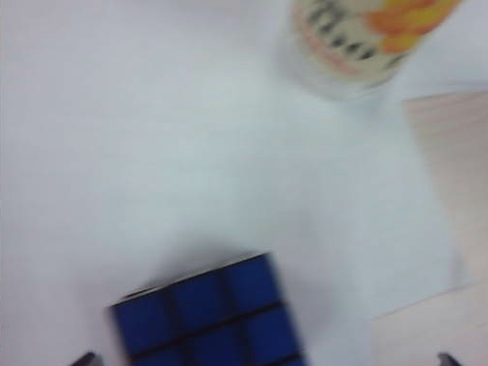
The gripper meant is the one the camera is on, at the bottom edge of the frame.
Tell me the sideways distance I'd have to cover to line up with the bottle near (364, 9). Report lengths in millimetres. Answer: Just about 27 millimetres to the right.
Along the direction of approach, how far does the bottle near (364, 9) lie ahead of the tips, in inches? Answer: That'd be 3.8 inches.
